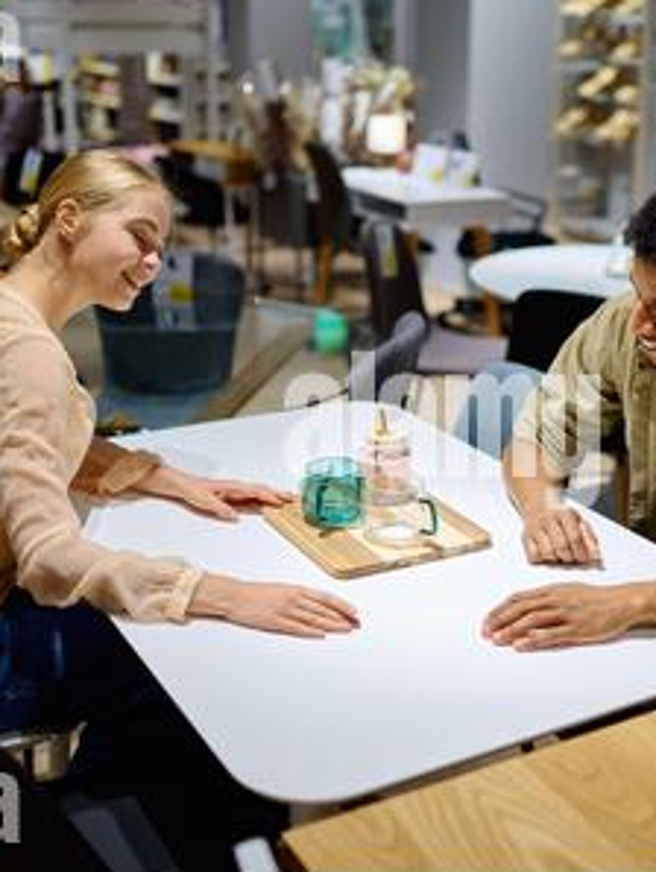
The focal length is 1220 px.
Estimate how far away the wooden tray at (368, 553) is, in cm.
175.4
